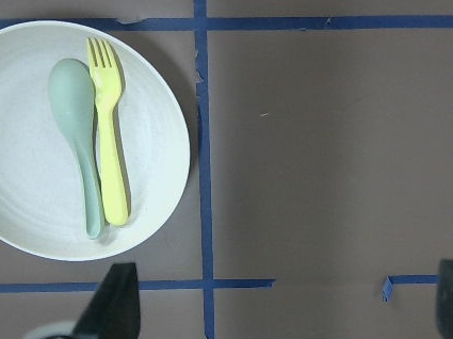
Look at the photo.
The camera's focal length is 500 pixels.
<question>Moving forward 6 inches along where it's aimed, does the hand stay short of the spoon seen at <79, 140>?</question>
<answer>yes</answer>
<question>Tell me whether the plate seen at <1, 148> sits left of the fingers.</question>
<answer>yes</answer>
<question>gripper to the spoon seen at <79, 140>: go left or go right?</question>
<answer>left</answer>
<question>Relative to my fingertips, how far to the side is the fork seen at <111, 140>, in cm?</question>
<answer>13.1 centimeters left</answer>
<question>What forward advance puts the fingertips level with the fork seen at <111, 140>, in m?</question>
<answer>0.252 meters</answer>
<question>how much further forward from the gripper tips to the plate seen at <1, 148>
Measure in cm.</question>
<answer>25.9 centimeters</answer>
